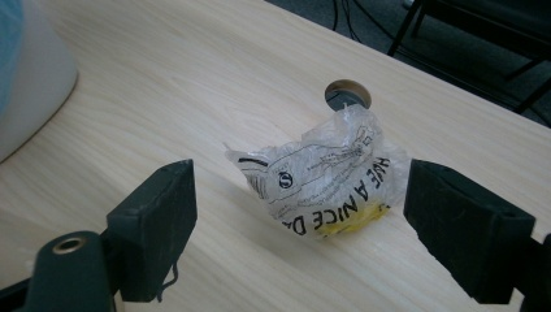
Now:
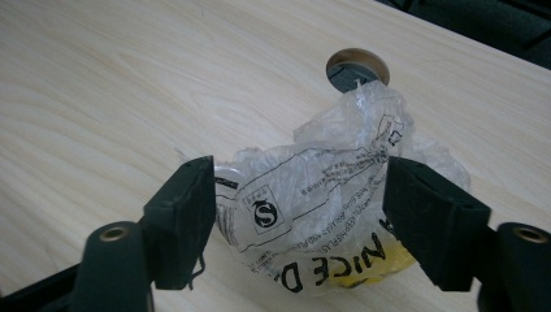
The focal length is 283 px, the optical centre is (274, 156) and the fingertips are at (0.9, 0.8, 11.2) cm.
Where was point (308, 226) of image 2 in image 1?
[311, 189]
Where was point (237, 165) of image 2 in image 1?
[266, 153]
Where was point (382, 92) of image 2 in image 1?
[361, 112]
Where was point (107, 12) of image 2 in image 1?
[161, 46]
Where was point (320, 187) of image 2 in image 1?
[318, 167]
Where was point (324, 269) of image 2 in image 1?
[320, 219]
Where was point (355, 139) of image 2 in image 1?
[342, 141]
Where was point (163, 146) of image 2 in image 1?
[205, 144]
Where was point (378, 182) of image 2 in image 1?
[355, 166]
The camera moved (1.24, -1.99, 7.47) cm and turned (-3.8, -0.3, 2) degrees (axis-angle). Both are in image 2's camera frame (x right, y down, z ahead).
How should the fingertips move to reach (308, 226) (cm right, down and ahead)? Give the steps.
Match in image 1: (311, 189)
Lens distortion: small
Without the rotation = (311, 189) rotated by (3.8, 0.3, -2) degrees = (313, 169)
Shift in y = 169 - 226 = -57 px
Pixels from centre = 169 - 156 = 13 px
Depth = (focal length * move down - pixels from centre * move ahead) / shift = (283 * (-1.99) - 13 * 7.47) / (-57) = (-563.17 - 97.11) / (-57) = -660.28 / (-57) = 11.6 cm
Right of the camera = (x - centre x) * depth / focal length = (308 - 274) * 11.6 / 283 = 1.4 cm
Down from the camera = (y - centre y) * depth / focal length = (226 - 156) * 11.6 / 283 = 2.9 cm
Offset = (right, down, depth) - fingertips = (1.4, 2.9, 11.6) - (0.9, 0.8, 11.2) = (0.5, 2.1, 0.4) cm
Would the fingertips close on that exact spot? no
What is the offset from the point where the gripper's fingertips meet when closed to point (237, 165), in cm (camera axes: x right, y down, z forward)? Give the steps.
Match in image 1: (266, 153)
Lens distortion: small
Without the rotation = (266, 153) rotated by (3.8, 0.3, -2) degrees = (267, 134)
Shift in y = 134 - 165 = -31 px
Pixels from centre = 134 - 156 = -22 px
Depth = (focal length * move down - pixels from centre * move ahead) / shift = (283 * (-1.99) - (-22) * 7.47) / (-31) = (-563.17 - (-164.34)) / (-31) = -398.83 / (-31) = 12.9 cm
Right of the camera = (x - centre x) * depth / focal length = (237 - 274) * 12.9 / 283 = -1.7 cm
Down from the camera = (y - centre y) * depth / focal length = (165 - 156) * 12.9 / 283 = 0.4 cm
Offset = (right, down, depth) - fingertips = (-1.7, 0.4, 12.9) - (0.9, 0.8, 11.2) = (-2.6, -0.4, 1.7) cm
Would the fingertips close on that exact spot? no
